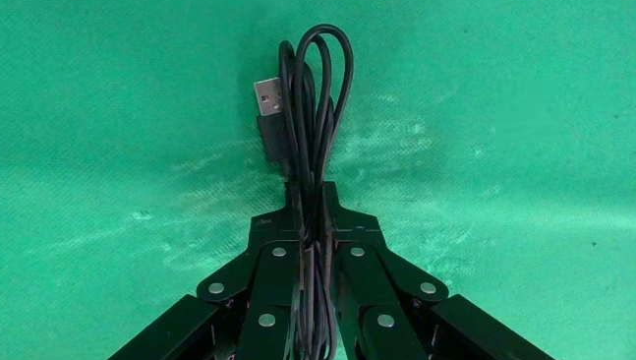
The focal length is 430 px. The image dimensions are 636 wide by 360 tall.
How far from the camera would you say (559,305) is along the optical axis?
21.4 centimetres

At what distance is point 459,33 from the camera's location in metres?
0.178

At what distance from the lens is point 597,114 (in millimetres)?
197

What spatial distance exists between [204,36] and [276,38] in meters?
0.027

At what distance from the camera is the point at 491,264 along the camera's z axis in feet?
0.661

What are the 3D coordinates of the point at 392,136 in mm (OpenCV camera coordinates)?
(30, -18, 180)

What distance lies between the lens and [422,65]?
177 mm

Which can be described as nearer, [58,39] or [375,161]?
[58,39]

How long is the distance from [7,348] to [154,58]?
13.3cm

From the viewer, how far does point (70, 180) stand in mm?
157

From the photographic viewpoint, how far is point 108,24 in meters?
0.151

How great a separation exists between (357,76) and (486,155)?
6.7cm

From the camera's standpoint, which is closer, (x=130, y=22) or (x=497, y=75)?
(x=130, y=22)

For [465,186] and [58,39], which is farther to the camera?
[465,186]

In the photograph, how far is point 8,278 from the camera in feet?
0.522

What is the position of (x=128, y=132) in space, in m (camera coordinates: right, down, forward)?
(-0.072, -0.018, 0.159)

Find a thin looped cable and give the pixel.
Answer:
(314, 111)

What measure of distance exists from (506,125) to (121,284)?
175 mm
